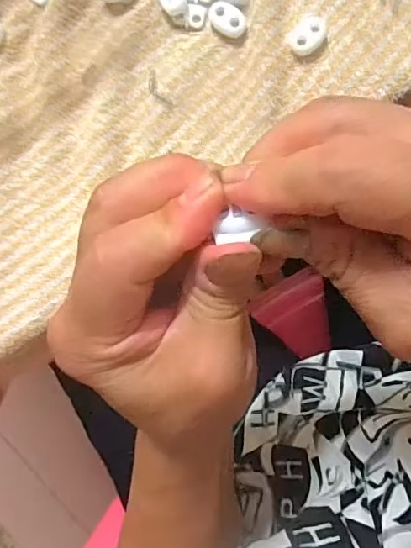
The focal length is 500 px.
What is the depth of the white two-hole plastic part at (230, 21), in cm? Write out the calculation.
Edge pixels: (227, 2), (227, 39)
Actual span ≈ 2.1 cm
Apparent span = 39 - 2 = 37 px
Distance from the camera = focal length * actual span / apparent span = 500 * 2.1 / 37 = 28.4 cm
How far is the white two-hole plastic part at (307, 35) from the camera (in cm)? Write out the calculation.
Edge pixels: (307, 15), (307, 59)
Actual span ≈ 2.5 cm
Apparent span = 59 - 15 = 44 px
Distance from the camera = focal length * actual span / apparent span = 500 * 2.5 / 44 = 28.4 cm
